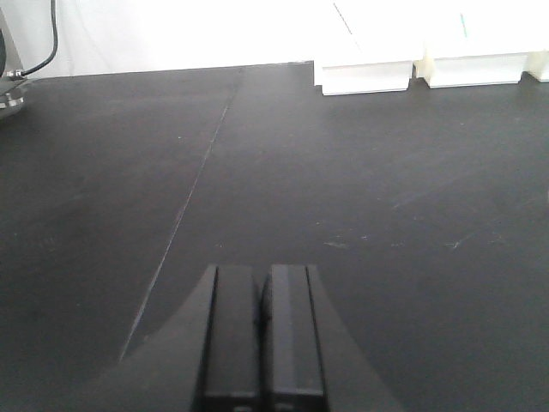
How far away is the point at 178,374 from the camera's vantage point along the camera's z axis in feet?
0.233

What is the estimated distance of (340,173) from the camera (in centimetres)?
45.2

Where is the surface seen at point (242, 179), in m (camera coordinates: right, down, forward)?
(-0.024, -0.007, 0.466)

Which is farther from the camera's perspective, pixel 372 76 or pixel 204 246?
pixel 372 76

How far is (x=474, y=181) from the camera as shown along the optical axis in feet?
1.358

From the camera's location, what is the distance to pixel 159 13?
845 millimetres

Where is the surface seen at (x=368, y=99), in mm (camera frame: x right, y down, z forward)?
(158, -131, 645)

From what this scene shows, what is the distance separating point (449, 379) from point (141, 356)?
0.727ft

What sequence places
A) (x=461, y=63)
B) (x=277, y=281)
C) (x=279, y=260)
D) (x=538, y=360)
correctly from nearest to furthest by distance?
(x=277, y=281) → (x=538, y=360) → (x=279, y=260) → (x=461, y=63)

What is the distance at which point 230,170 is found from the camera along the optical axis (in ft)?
1.605

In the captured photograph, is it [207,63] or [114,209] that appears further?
[207,63]

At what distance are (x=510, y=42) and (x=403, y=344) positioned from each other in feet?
1.739

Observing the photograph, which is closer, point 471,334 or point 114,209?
point 471,334

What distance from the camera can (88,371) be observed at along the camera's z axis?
27.0 cm

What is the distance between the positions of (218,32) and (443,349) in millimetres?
753

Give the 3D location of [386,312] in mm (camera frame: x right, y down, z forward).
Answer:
(81, 84, 284)

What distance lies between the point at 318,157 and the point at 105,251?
0.249 metres

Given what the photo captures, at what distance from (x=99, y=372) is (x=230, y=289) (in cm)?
21.4

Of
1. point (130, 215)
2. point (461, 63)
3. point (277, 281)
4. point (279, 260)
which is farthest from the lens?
point (461, 63)

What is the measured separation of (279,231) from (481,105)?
37.6 centimetres

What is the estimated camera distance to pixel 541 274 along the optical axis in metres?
0.302

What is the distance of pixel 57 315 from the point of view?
0.313 metres

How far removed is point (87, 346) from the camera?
0.939 ft
